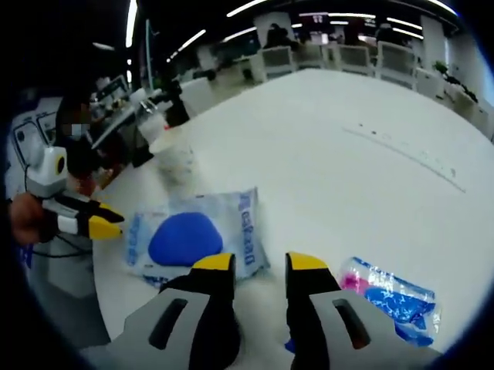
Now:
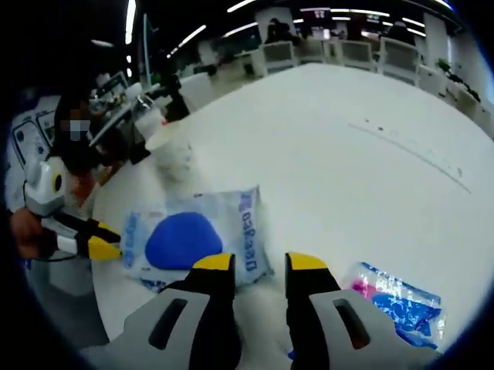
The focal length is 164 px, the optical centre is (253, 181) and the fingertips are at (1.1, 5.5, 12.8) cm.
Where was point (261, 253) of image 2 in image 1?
[259, 248]
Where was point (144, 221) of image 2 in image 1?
[147, 221]
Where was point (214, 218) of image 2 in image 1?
[215, 217]
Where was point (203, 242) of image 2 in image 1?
[204, 240]
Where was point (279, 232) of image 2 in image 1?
[277, 231]
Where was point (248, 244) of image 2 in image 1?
[246, 240]
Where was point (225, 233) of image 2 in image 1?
[225, 231]
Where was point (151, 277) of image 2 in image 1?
[154, 274]
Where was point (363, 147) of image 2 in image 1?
[357, 151]
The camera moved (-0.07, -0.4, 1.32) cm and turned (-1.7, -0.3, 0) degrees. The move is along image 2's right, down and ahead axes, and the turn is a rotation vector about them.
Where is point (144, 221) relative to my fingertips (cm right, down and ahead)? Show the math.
In image 1: (147, 221)
Lens distortion: too large to triangulate
Depth by eye: about 19.6 cm
Right of the camera: about -16.0 cm
Down from the camera: about 5.9 cm
From the fingertips = (right, down, depth) - fingertips = (-16.0, 5.9, 19.6) - (1.1, 5.5, 12.8) = (-17.1, 0.4, 6.8) cm
Between the fingers? no
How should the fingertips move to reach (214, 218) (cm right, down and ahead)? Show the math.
In image 1: (215, 217)
Lens distortion: small
Without the rotation = (215, 217) rotated by (1.7, 0.3, 0) degrees = (216, 212)
Disparity in y = 212 - 218 = -6 px, too small to triangulate
Depth by eye: about 17.9 cm
Right of the camera: about -4.4 cm
Down from the camera: about 4.2 cm
From the fingertips = (right, down, depth) - fingertips = (-4.4, 4.2, 17.9) - (1.1, 5.5, 12.8) = (-5.5, -1.3, 5.1) cm
Between the fingers? no
